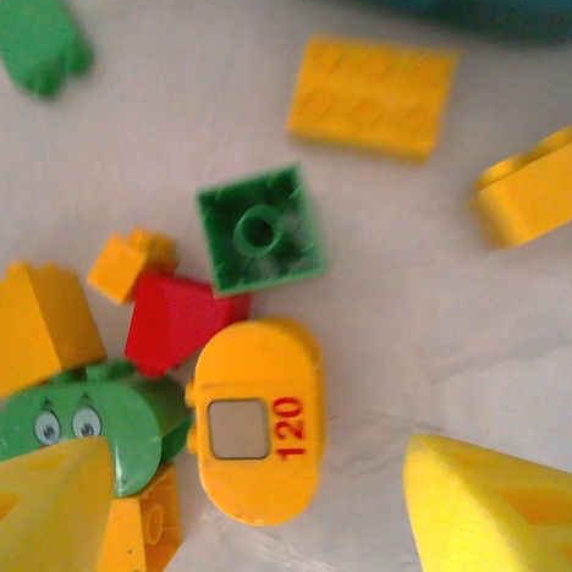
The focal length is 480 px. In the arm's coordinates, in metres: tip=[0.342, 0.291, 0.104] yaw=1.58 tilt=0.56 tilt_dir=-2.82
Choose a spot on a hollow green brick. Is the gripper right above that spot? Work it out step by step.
Hollow green brick: at (258, 220)
Going straight down, the gripper lands at: (289, 408)
Gap right in the picture ≈ -0.007 m
Gap up in the picture ≈ 0.056 m
Picture right, in the arm's axes = (cos(yaw), sin(yaw)) = (cos(1.58), sin(1.58)) = (-0.009, 1.000)
Picture up, in the arm's axes = (-sin(yaw), cos(yaw)) = (-1.000, -0.009)
Move = gap right × picture right + gap up × picture up = -0.007 × (-0.009, 1.000) + 0.056 × (-1.000, -0.009) = (-0.056, -0.008) m
New position = tip + move = (0.342, 0.291) + (-0.056, -0.008) = (0.286, 0.283) m
Distance to move = √((-0.056)² + (-0.008)²) = 0.057 m
Lined up (within 0.02 m)? 0.057 ≥ 0.02, so no
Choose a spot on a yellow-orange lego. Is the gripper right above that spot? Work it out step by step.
Yellow-orange lego: at (364, 94)
Going straight down, the gripper lands at: (289, 408)
Gap right in the picture ≈ 0.025 m
Gap up in the picture ≈ 0.099 m
Picture right, in the arm's axes = (cos(yaw), sin(yaw)) = (cos(1.58), sin(1.58)) = (-0.009, 1.000)
Picture up, in the arm's axes = (-sin(yaw), cos(yaw)) = (-1.000, -0.009)
Move = gap right × picture right + gap up × picture up = 0.025 × (-0.009, 1.000) + 0.099 × (-1.000, -0.009) = (-0.099, 0.024) m
New position = tip + move = (0.342, 0.291) + (-0.099, 0.024) = (0.243, 0.315) m
Distance to move = √((-0.099)² + 0.024²) = 0.102 m
Lined up (within 0.02 m)? 0.102 ≥ 0.02, so no
